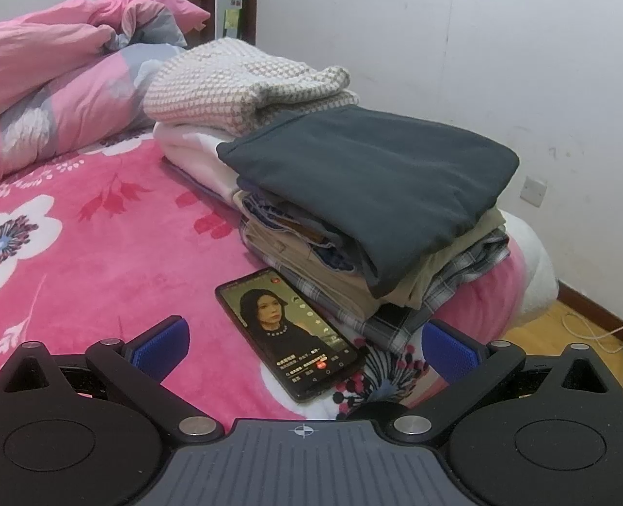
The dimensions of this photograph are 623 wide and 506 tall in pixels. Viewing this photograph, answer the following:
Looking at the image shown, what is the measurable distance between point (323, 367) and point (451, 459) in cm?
22.4

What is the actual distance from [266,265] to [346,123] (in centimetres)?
17.0

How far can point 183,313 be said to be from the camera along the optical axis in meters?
0.31

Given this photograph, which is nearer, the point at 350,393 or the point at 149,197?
the point at 350,393

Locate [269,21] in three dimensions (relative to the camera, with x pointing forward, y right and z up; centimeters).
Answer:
(158.4, -21.6, 119.4)

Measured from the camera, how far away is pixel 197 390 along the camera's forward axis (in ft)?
0.81

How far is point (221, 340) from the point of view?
0.953 feet

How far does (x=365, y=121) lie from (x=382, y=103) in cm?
113.4

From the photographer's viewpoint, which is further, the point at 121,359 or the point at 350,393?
the point at 350,393

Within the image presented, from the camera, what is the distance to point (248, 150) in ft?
0.90

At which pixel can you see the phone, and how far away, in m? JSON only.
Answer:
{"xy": [292, 334], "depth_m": 0.295}

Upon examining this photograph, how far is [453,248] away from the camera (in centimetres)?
31.3

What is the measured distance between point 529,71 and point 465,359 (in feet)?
3.91

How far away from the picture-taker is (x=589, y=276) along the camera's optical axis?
3.387ft

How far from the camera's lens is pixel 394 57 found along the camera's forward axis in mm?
1220

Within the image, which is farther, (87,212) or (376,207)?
(87,212)

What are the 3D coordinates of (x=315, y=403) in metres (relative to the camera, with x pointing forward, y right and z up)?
(0.251, 0.003, -0.111)

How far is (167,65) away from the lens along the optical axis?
1.629 ft
